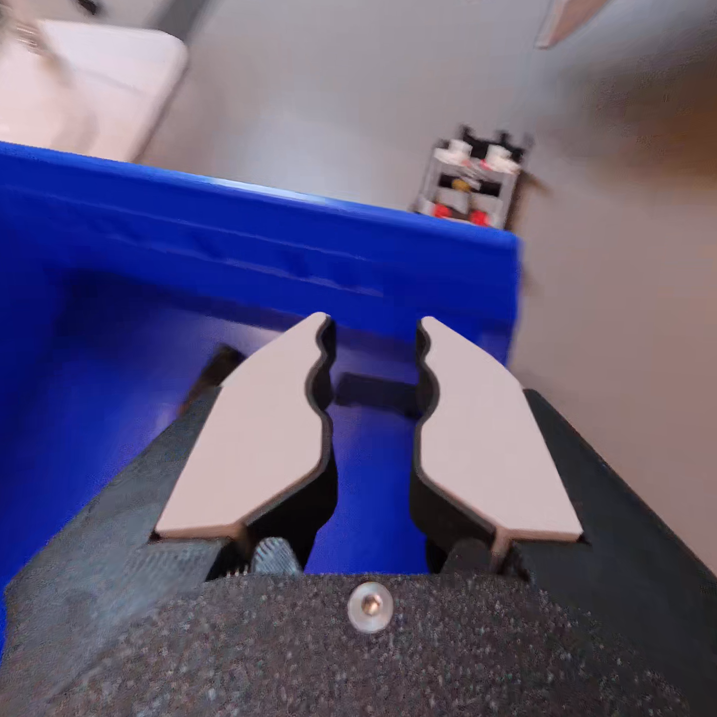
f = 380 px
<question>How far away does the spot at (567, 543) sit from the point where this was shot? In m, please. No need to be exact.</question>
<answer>0.06 m</answer>
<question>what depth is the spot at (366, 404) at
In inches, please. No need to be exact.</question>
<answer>8 in</answer>
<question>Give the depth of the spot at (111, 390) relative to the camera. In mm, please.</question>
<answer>240 mm</answer>
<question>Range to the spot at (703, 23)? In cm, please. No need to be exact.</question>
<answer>23 cm</answer>
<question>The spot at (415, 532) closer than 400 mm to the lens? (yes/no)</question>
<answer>Yes</answer>
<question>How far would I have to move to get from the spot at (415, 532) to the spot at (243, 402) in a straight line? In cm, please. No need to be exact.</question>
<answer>14 cm</answer>
